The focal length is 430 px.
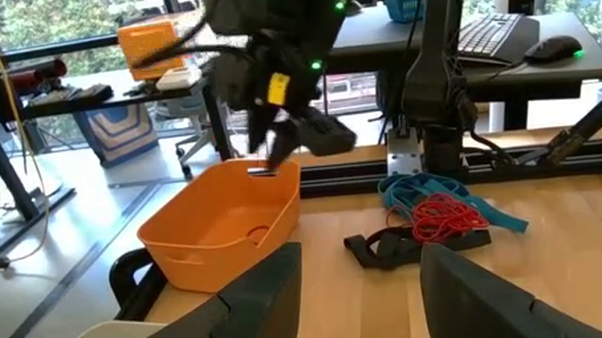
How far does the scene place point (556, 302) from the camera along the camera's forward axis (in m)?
0.379

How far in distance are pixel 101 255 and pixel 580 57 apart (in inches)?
89.72

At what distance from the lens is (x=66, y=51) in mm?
3514

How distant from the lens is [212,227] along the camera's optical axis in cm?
60.9

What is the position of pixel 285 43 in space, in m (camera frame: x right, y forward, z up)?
(-0.013, 0.385, 0.111)

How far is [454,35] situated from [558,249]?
11.24 inches

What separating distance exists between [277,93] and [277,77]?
0.051 ft

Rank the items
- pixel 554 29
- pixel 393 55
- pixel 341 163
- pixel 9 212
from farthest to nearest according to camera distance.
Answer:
pixel 9 212
pixel 554 29
pixel 393 55
pixel 341 163

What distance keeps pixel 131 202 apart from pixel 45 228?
513 mm

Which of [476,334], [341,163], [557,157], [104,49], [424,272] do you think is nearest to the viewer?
[476,334]

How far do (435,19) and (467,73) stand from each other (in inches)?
14.72

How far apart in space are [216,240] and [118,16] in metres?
3.299

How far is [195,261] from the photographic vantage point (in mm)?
463

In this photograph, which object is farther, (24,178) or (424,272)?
(24,178)

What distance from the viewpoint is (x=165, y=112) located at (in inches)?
138.13

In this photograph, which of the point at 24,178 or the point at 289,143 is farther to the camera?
the point at 24,178

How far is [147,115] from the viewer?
3.453m

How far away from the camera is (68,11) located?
11.143 ft

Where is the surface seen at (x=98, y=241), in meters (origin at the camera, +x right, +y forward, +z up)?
(-1.121, 2.434, -0.408)

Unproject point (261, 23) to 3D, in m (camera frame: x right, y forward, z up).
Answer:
(-0.031, 0.352, 0.117)

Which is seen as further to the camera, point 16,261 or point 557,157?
point 16,261

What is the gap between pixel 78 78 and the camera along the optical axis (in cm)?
236.5

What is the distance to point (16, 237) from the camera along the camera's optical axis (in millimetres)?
2604
